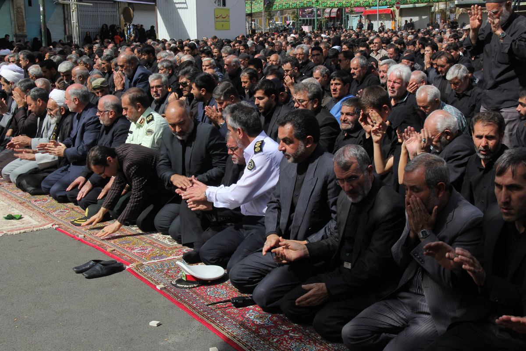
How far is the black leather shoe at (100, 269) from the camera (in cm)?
472.7
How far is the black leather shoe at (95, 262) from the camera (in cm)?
482.4
